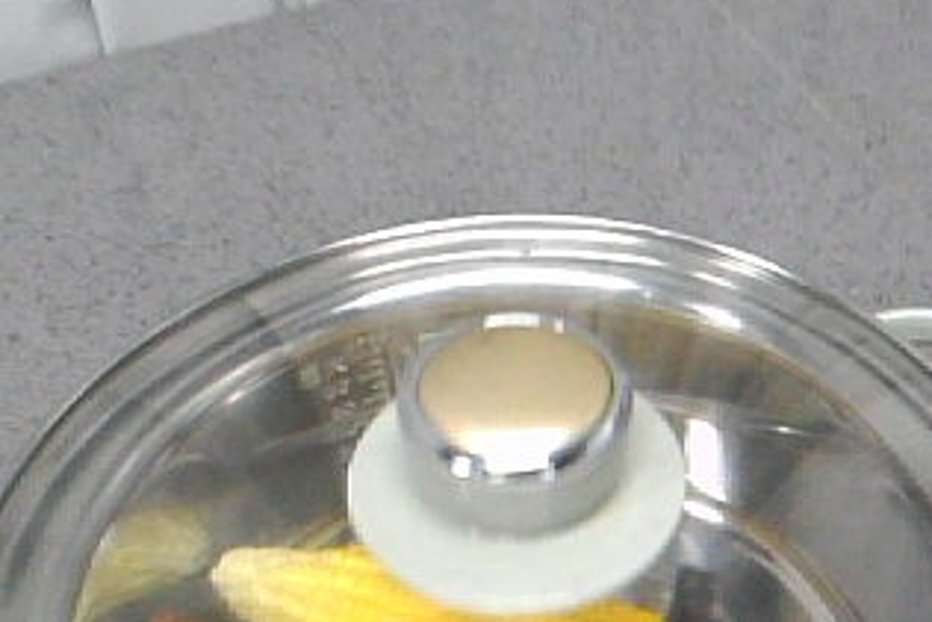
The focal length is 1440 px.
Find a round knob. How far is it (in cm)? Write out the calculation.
Location: (514, 408)
Edge pixels: (399, 424), (626, 424)
Size in the image = 626 − 399 = 227 px
True size ≈ 4.4 cm
Distance = focal length × true size / size in the image = 1440 × 4.4 / 227 = 27.9 cm
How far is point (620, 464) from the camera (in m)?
0.291
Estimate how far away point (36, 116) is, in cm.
67.4
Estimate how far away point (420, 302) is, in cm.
39.9
